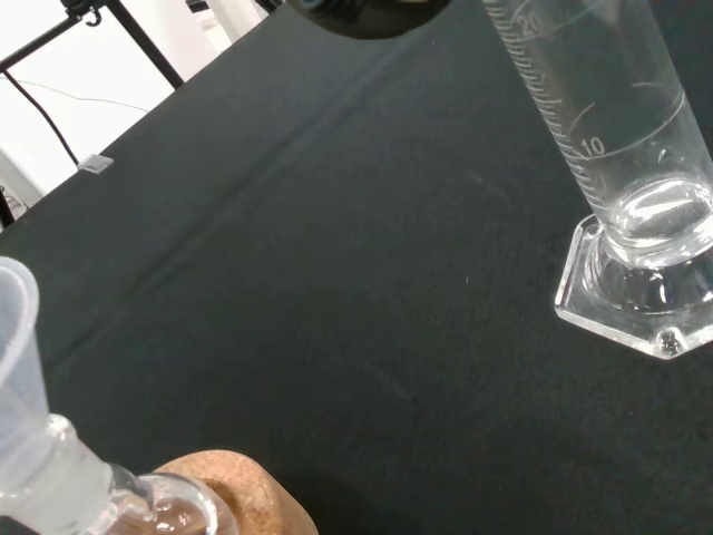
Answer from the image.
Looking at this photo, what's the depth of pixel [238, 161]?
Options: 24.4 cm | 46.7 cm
46.7 cm
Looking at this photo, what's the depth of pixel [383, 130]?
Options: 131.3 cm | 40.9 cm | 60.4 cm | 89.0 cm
40.9 cm
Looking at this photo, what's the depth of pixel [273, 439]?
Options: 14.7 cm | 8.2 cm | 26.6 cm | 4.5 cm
26.6 cm
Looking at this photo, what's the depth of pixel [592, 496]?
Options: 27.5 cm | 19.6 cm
19.6 cm
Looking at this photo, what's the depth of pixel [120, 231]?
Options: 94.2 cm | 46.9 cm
46.9 cm
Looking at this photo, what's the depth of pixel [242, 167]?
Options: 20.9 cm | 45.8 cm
45.8 cm
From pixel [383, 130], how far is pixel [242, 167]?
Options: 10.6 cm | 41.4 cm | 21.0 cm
10.6 cm
